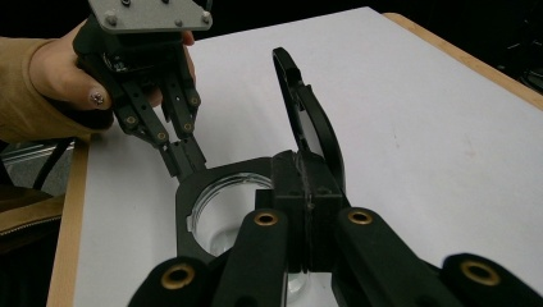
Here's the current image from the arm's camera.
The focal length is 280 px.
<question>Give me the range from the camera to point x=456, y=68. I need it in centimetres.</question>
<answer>About 38.7 cm</answer>
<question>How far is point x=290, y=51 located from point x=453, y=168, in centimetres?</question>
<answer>About 28.0 cm</answer>
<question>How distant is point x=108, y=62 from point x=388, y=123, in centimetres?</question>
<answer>About 28.0 cm</answer>
